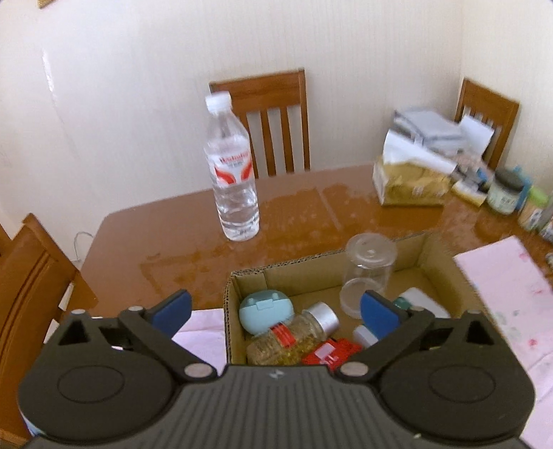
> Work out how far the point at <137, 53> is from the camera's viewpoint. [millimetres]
809 millimeters
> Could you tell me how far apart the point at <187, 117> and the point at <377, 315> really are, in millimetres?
1143 millimeters
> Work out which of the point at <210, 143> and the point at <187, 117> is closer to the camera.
the point at <210, 143>
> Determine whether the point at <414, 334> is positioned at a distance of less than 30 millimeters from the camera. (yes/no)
no
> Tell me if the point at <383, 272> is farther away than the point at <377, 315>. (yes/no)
yes
